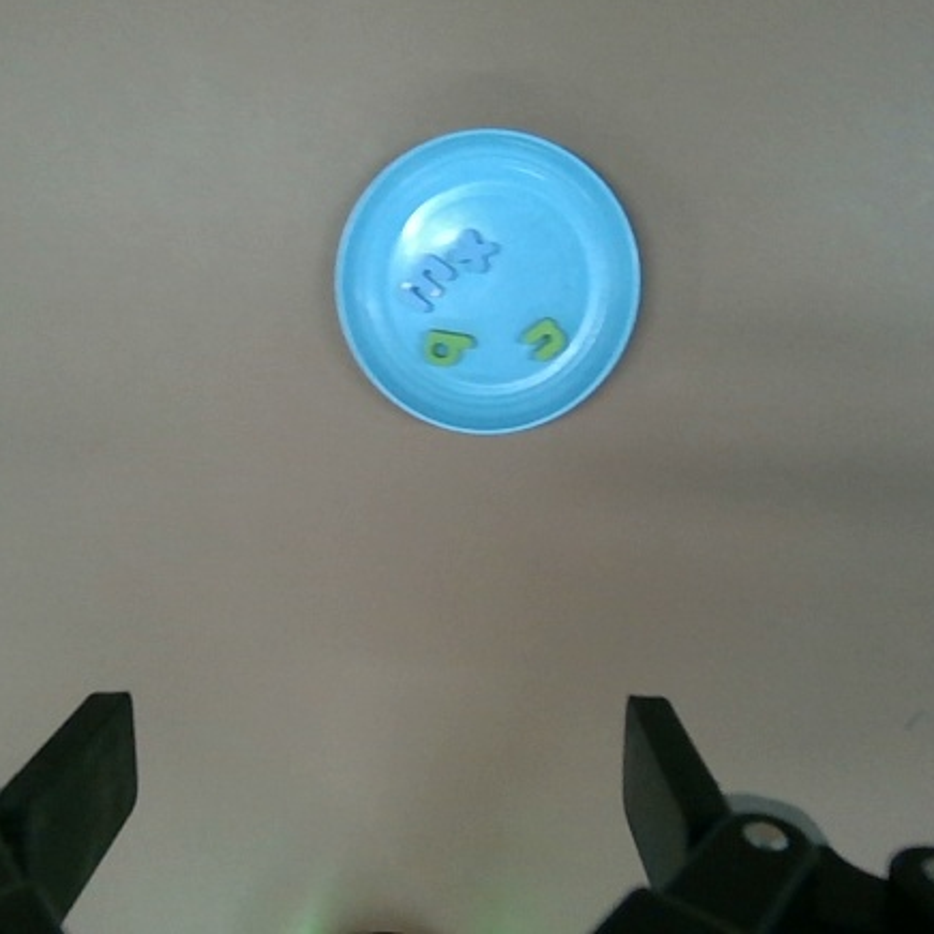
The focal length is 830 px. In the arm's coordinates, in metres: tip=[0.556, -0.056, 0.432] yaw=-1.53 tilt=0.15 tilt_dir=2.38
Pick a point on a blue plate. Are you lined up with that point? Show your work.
Blue plate: at (489, 253)
Going straight down, the gripper lands at: (481, 403)
Gap right in the picture ≈ 0.005 m
Gap up in the picture ≈ 0.102 m
Picture right, in the arm's axes = (cos(yaw), sin(yaw)) = (cos(-1.53), sin(-1.53)) = (0.041, -0.999)
Picture up, in the arm's axes = (-sin(yaw), cos(yaw)) = (0.999, 0.041)
Move = gap right × picture right + gap up × picture up = 0.005 × (0.041, -0.999) + 0.102 × (0.999, 0.041) = (0.102, -0.001) m
Goal = tip + move = (0.556, -0.056) + (0.102, -0.001) = (0.658, -0.057) m
Distance to move = √(0.102² + (-0.001)²) = 0.102 m
Lined up (within 0.02 m)? 0.102 ≥ 0.02, so no
